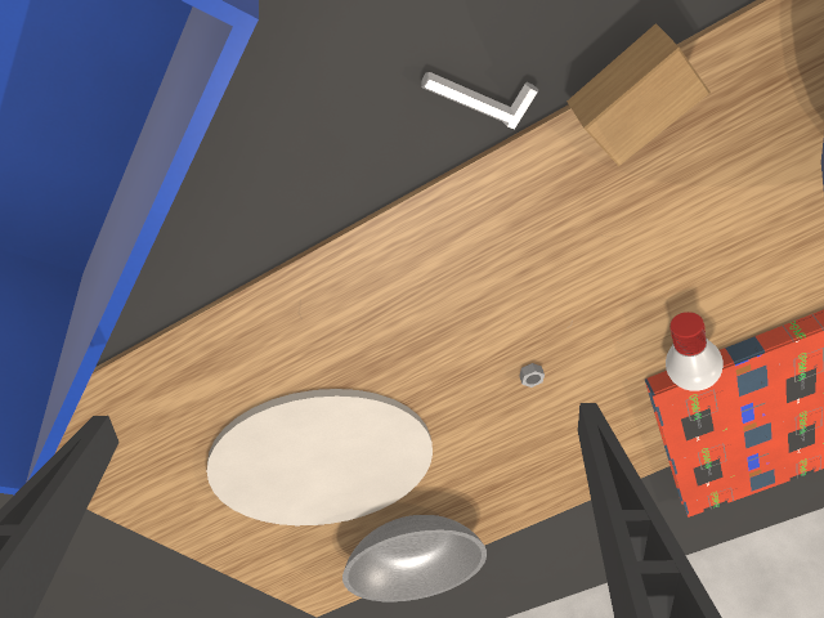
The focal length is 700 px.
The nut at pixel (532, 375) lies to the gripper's right.
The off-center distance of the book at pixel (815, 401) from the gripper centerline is 8.2 in right.
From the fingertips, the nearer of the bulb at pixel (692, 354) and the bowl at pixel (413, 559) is the bulb.
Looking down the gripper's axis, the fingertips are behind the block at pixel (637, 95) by 4.0 in.
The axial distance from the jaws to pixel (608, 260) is 5.4 in.
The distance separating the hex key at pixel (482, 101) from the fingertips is 4.7 in.
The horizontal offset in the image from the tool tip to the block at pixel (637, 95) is 3.0 in right.
